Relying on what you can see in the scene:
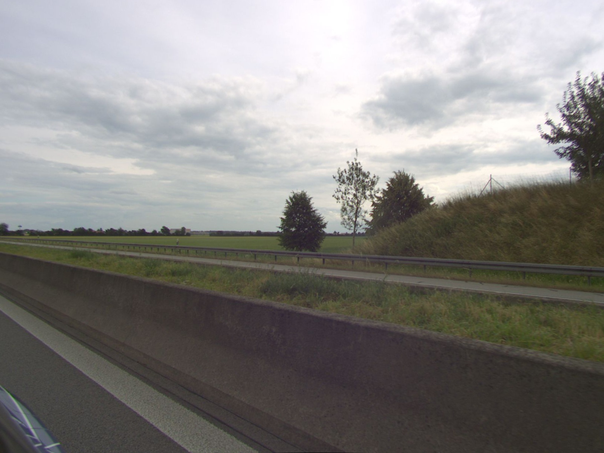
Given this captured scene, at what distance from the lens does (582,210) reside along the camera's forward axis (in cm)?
1823

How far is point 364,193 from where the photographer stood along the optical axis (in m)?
27.0

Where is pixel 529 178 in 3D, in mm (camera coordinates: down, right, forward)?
(-2806, 13761, 22118)

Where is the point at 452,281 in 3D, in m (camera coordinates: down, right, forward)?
(2.06, 5.82, 14.29)

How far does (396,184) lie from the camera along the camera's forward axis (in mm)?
35492

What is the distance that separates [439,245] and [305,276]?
30.5 feet

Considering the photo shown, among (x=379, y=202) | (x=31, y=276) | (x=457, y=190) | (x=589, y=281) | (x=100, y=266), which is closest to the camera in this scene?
(x=100, y=266)

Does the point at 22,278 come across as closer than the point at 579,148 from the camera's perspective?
Yes

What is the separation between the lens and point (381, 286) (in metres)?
11.7

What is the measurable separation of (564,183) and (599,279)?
8233mm

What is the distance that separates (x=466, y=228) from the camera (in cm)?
2087

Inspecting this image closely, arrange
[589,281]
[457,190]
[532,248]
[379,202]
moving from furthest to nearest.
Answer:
[379,202] → [457,190] → [532,248] → [589,281]

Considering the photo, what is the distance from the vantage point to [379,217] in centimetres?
3484

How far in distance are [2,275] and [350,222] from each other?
68.3 ft

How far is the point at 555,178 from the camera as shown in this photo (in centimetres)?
2093

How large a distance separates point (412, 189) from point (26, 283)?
106 ft

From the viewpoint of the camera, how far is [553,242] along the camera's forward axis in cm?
1708

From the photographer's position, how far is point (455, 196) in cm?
2499

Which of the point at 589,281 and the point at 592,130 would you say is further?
the point at 592,130

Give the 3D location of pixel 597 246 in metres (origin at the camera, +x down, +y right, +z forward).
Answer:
(0.84, 12.89, 15.78)

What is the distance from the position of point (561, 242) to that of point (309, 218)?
23277mm

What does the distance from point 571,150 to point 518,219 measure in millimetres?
4571

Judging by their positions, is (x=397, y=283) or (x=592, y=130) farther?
(x=592, y=130)
